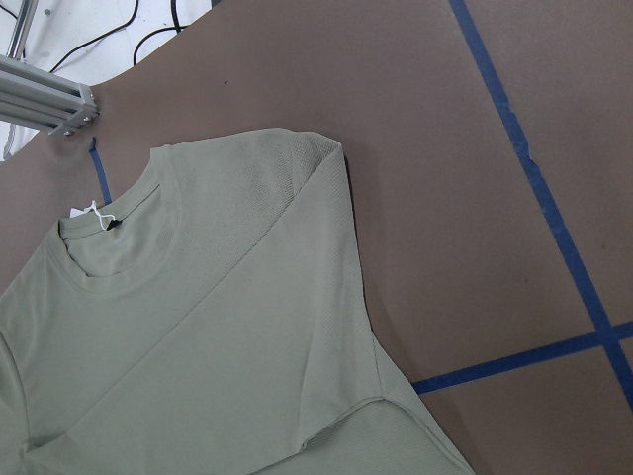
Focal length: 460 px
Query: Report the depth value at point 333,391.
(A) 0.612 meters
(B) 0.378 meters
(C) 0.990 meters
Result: B
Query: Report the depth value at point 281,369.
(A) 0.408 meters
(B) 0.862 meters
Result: A
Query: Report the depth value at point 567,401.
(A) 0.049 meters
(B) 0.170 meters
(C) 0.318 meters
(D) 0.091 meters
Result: C
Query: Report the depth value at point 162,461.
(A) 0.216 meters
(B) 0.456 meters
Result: B
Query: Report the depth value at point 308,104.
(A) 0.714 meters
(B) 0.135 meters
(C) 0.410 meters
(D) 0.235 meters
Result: C
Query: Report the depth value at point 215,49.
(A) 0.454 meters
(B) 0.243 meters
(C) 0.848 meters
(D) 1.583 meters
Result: A
